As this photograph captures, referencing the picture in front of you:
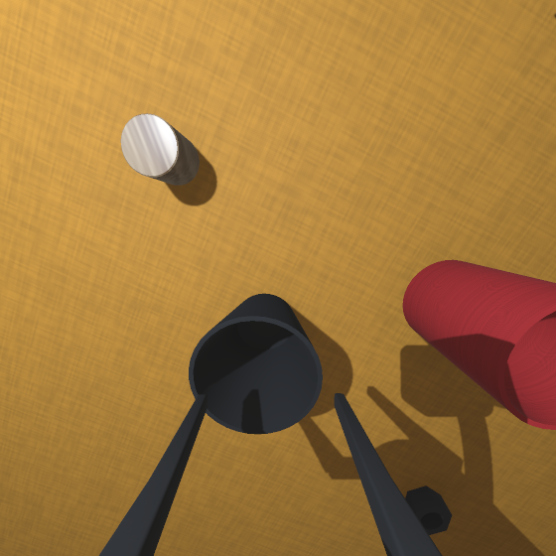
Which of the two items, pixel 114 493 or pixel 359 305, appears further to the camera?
pixel 114 493

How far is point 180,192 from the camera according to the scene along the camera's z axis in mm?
212

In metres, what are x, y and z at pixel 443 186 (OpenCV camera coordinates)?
(0.138, -0.077, 0.207)

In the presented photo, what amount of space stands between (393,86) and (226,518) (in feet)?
1.563

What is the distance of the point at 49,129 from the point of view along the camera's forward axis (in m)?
0.202

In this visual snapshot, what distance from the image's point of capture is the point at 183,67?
0.190 metres

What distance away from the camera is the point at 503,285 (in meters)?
0.150

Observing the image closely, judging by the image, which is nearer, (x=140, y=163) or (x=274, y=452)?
(x=140, y=163)

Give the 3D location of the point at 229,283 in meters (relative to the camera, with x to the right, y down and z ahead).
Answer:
(-0.045, 0.005, 0.230)

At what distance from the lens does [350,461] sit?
27.5cm

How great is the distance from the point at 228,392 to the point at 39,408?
0.799 feet

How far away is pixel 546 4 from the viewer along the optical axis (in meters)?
0.177

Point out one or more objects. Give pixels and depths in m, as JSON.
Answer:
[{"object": "cylinder", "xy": [159, 150], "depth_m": 0.164}, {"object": "cup", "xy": [257, 367], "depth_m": 0.217}, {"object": "mug", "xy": [488, 330], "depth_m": 0.137}, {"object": "nut", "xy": [429, 503], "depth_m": 0.264}]

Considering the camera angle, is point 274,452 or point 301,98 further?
point 274,452

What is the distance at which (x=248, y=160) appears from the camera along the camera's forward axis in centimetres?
20.5

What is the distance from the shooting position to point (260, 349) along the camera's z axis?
0.785 ft

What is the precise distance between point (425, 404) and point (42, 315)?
0.395m

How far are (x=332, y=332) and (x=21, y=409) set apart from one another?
0.343 metres
